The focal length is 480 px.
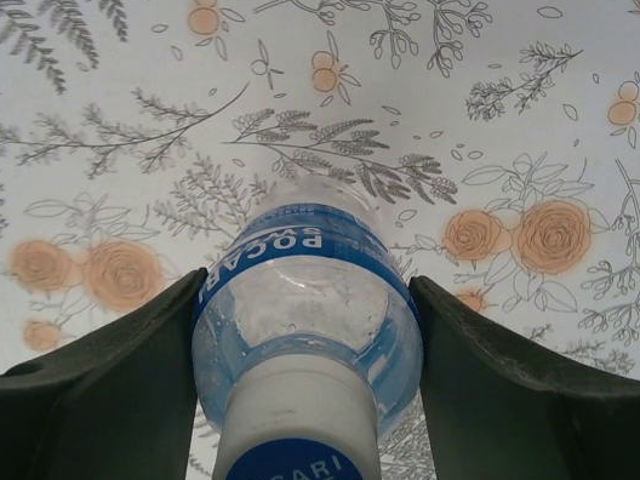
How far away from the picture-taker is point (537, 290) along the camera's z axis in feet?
0.812

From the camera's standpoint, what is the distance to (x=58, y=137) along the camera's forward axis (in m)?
0.216

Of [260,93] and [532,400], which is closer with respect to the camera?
[532,400]

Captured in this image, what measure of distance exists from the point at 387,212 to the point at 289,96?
72mm

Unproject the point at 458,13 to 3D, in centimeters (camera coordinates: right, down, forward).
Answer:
(6.1, -9.9, 20.4)

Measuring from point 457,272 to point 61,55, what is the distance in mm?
212

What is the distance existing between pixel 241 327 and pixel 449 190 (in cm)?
15.1

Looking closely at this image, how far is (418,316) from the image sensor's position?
0.126 metres

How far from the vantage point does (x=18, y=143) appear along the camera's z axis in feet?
0.711

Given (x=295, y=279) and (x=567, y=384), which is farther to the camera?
(x=295, y=279)

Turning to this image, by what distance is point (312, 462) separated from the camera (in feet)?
0.283

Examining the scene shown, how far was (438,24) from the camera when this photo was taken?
0.205 m

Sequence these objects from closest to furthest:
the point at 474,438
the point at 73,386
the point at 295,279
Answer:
the point at 73,386
the point at 474,438
the point at 295,279

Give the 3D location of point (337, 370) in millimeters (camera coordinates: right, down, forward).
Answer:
(4, 26, 97)

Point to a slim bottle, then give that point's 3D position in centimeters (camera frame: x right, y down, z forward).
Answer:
(304, 285), at (-0.4, 1.0, 11.0)

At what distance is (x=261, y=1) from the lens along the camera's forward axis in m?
0.200

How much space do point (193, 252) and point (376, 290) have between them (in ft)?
0.473

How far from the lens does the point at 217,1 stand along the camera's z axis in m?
0.200
